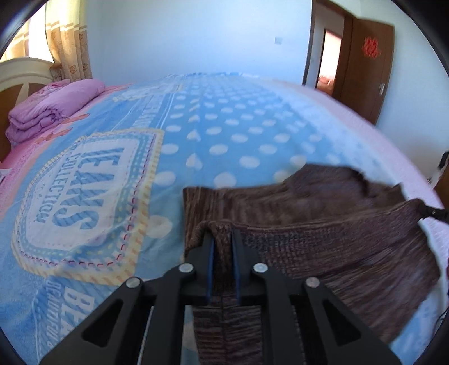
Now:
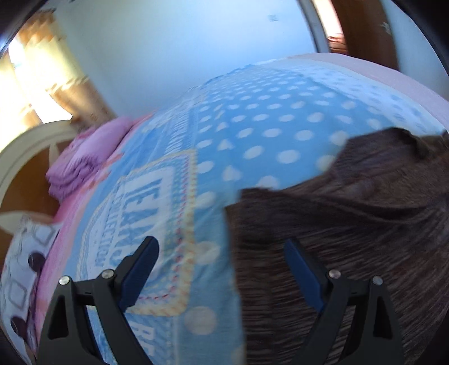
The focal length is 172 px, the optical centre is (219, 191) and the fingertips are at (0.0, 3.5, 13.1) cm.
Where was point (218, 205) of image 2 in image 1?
[176, 186]
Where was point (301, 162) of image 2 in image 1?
[260, 170]
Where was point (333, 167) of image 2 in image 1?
[288, 182]
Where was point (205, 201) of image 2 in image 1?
[165, 179]
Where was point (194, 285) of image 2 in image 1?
[142, 256]
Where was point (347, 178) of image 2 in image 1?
[299, 194]
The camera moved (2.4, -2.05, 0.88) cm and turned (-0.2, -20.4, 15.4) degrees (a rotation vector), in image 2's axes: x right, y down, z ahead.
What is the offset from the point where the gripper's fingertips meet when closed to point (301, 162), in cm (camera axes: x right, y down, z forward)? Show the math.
Match in image 1: (260, 170)
Lens distortion: too large to triangulate
Depth ≈ 20.6 cm
Right of the camera ≈ 10.9 cm
Down from the camera ≈ -3.8 cm
Offset = (right, down, depth) - fingertips = (10.9, -3.8, 20.6) - (0.0, 3.5, 13.1) = (10.9, -7.3, 7.5) cm
Is that point where the fingertips would close? no
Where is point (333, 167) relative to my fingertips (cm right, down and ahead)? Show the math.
Match in image 1: (288, 182)
Lens distortion: too large to triangulate
Depth ≈ 16.2 cm
Right of the camera ≈ 12.9 cm
Down from the camera ≈ -2.7 cm
Offset = (right, down, depth) - fingertips = (12.9, -2.7, 16.2) - (0.0, 3.5, 13.1) = (12.9, -6.2, 3.1) cm
Is that point where the fingertips would close? no
